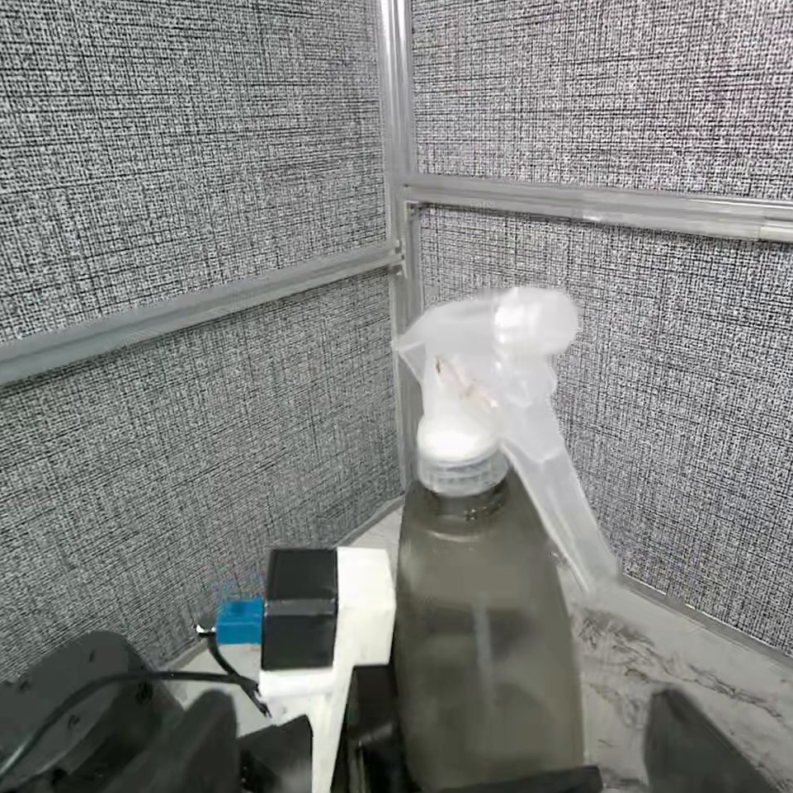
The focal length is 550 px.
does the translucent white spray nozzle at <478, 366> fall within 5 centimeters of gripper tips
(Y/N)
N.
